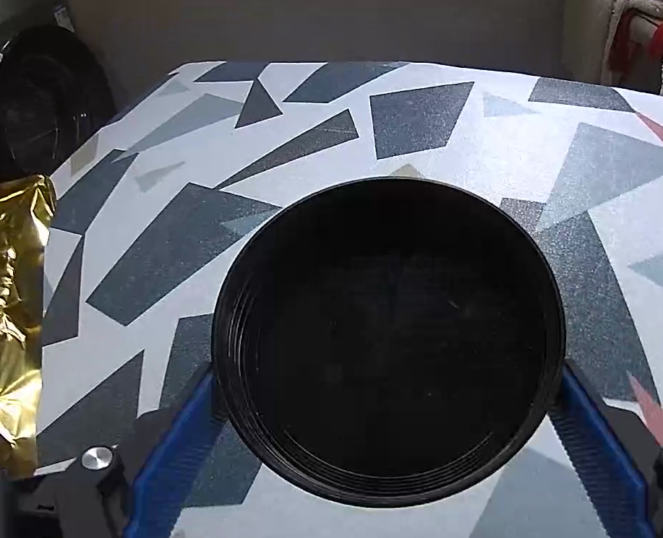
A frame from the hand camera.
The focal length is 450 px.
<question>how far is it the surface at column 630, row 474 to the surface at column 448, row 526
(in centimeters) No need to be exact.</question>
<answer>Close to 12 centimeters.</answer>
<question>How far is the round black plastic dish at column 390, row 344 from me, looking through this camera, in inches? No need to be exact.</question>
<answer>Approximately 5 inches.</answer>
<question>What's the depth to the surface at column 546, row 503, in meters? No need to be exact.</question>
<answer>0.16 meters, roughly.</answer>
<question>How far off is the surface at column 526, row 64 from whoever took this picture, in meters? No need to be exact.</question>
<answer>Maybe 1.07 meters.</answer>
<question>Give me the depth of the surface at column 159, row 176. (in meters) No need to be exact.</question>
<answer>Roughly 0.42 meters.</answer>
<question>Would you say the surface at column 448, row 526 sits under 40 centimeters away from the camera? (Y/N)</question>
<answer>Y</answer>
